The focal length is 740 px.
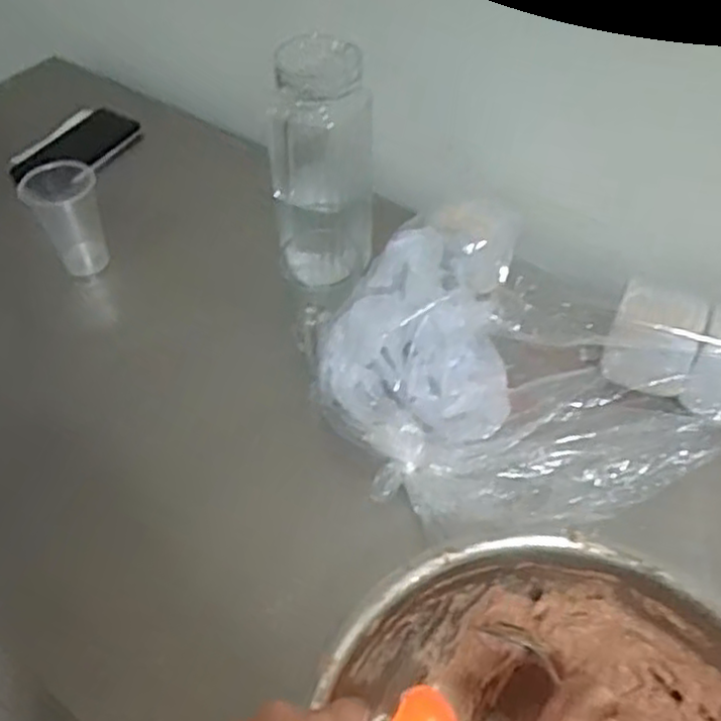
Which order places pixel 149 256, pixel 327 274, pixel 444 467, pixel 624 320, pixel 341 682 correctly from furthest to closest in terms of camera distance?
pixel 149 256 → pixel 327 274 → pixel 624 320 → pixel 444 467 → pixel 341 682

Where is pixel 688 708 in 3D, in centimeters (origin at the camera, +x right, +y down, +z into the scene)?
(19.8, 21.0, 44.9)

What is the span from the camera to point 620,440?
61.9 cm

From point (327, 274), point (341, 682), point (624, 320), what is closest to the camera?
point (341, 682)

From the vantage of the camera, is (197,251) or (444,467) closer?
(444,467)

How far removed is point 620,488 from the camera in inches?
24.05

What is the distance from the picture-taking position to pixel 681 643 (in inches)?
18.43

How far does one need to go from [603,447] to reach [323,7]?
1.138m

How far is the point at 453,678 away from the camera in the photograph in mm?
519

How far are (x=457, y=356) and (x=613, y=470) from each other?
0.528 ft

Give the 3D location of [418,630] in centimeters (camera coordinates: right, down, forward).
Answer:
(3.8, 17.9, 49.2)

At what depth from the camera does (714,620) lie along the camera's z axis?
0.440 metres

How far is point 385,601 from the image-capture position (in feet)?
1.478

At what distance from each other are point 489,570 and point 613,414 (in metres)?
0.213

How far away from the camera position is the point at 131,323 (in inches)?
45.00

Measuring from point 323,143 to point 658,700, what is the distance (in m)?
0.502

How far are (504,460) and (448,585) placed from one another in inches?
6.35

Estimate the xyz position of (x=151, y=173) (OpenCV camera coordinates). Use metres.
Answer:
(-0.293, -0.264, 1.047)

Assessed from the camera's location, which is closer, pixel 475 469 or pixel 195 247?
pixel 475 469

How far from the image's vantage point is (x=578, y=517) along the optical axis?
23.92 inches

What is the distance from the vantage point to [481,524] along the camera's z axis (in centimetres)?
57.6

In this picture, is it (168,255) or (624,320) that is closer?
(624,320)

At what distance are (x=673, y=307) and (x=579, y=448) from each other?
0.494 feet
